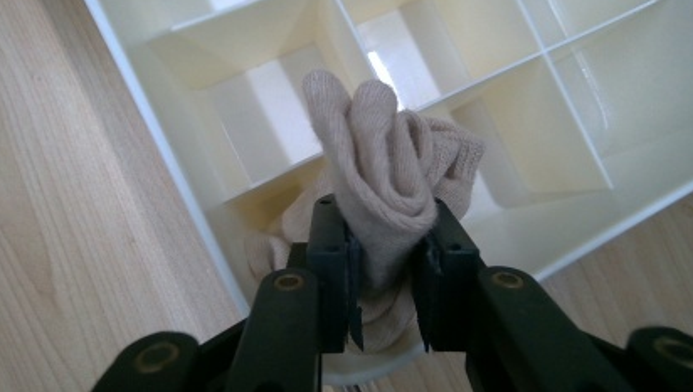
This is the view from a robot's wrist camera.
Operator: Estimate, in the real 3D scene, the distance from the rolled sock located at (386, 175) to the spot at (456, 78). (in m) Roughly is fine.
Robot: 0.13 m
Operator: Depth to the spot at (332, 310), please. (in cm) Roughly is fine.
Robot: 7 cm
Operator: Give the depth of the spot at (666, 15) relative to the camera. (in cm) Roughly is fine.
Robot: 15 cm
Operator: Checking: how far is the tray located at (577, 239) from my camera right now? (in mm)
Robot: 108 mm
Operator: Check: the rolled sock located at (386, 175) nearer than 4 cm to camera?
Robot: no
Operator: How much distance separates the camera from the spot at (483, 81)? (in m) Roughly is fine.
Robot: 0.14 m
